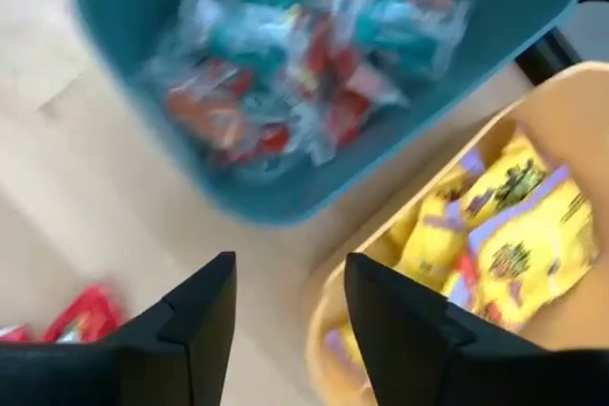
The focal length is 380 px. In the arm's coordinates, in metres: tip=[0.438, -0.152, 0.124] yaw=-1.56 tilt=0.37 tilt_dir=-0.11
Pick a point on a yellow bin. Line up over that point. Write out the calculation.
Yellow bin: pixel (571, 114)
Going straight down, the gripper lands at: (264, 228)
Gap right in the image ~ 0.157 m
Gap up in the image ~ 0.063 m
Image right, in the arm's axes = (cos(yaw), sin(yaw)) = (cos(-1.56), sin(-1.56)) = (0.011, -1.000)
Image up, in the arm's axes = (-sin(yaw), cos(yaw)) = (1.000, 0.011)
Move = gap right * image right + gap up * image up = 0.157 * (0.011, -1.000) + 0.063 * (1.000, 0.011) = (0.065, -0.156) m
Target = tip + move = (0.438, -0.152) + (0.065, -0.156) = (0.503, -0.308) m
Distance to move = sqrt(0.065**2 + (-0.156)**2) = 0.169 m
Already lined up (within 0.02 m)? 0.169 >= 0.02, so no
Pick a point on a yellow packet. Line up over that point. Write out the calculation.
Yellow packet: pixel (533, 247)
Going straight down, the gripper lands at: (264, 228)
Gap right in the image ~ 0.150 m
Gap up in the image ~ -0.009 m
Image right, in the arm's axes = (cos(yaw), sin(yaw)) = (cos(-1.56), sin(-1.56)) = (0.011, -1.000)
Image up, in the arm's axes = (-sin(yaw), cos(yaw)) = (1.000, 0.011)
Move = gap right * image right + gap up * image up = 0.150 * (0.011, -1.000) + (-0.009) * (1.000, 0.011) = (-0.007, -0.150) m
Target = tip + move = (0.438, -0.152) + (-0.007, -0.150) = (0.431, -0.302) m
Distance to move = sqrt((-0.007)**2 + (-0.150)**2) = 0.150 m
Already lined up (within 0.02 m)? 0.150 >= 0.02, so no
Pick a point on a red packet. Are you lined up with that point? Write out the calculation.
Red packet: pixel (89, 320)
Going straight down, the gripper lands at: (264, 228)
Gap right in the image ~ -0.103 m
Gap up in the image ~ -0.052 m
Image right, in the arm's axes = (cos(yaw), sin(yaw)) = (cos(-1.56), sin(-1.56)) = (0.011, -1.000)
Image up, in the arm's axes = (-sin(yaw), cos(yaw)) = (1.000, 0.011)
Move = gap right * image right + gap up * image up = -0.103 * (0.011, -1.000) + (-0.052) * (1.000, 0.011) = (-0.053, 0.102) m
Target = tip + move = (0.438, -0.152) + (-0.053, 0.102) = (0.385, -0.050) m
Distance to move = sqrt((-0.053)**2 + 0.102**2) = 0.115 m
Lined up (within 0.02 m)? 0.115 >= 0.02, so no
